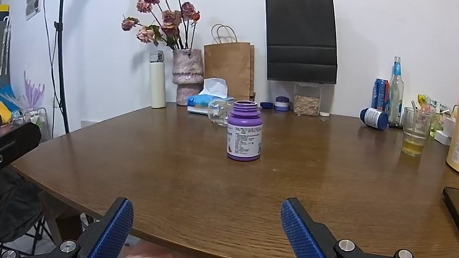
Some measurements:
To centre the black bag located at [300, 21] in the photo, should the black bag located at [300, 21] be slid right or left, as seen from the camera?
left
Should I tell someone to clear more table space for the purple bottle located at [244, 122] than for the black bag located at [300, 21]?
no
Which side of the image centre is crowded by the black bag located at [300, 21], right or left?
right
